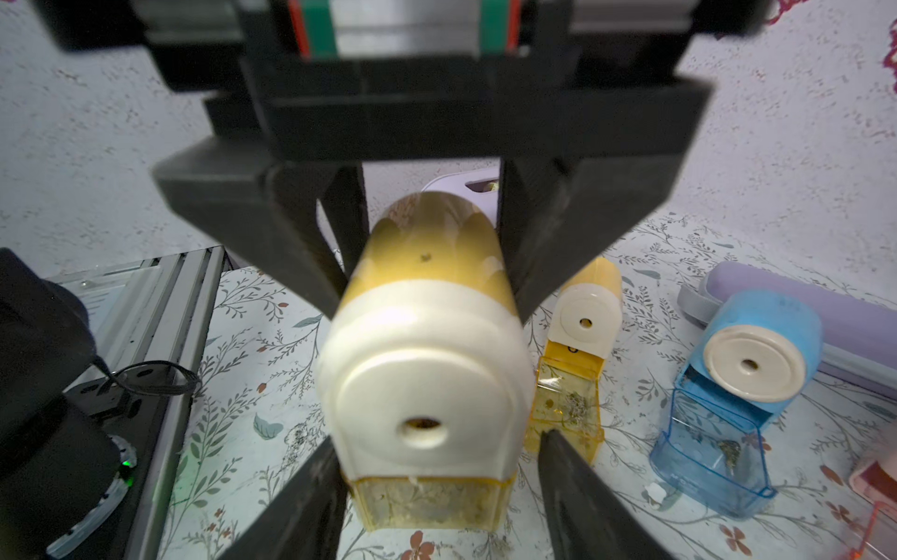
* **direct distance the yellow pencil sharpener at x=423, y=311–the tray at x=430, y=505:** 62 mm
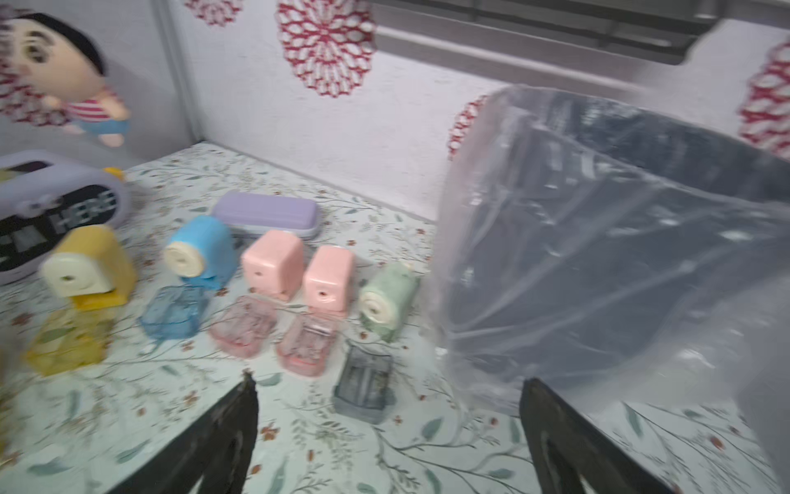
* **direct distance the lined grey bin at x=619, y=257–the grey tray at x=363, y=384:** 280 mm
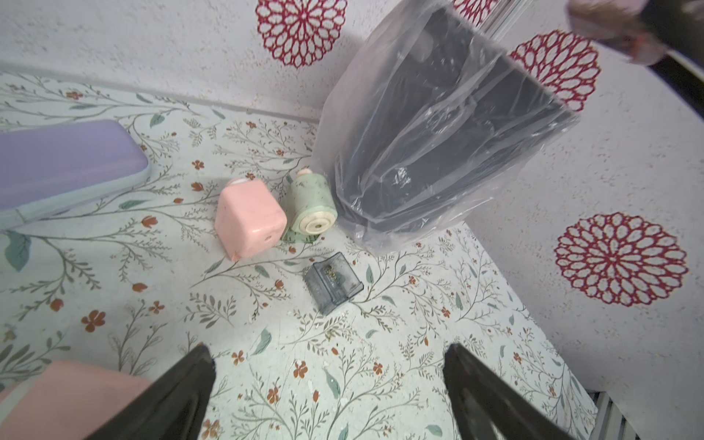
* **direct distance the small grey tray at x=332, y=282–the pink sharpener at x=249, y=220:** 140 mm
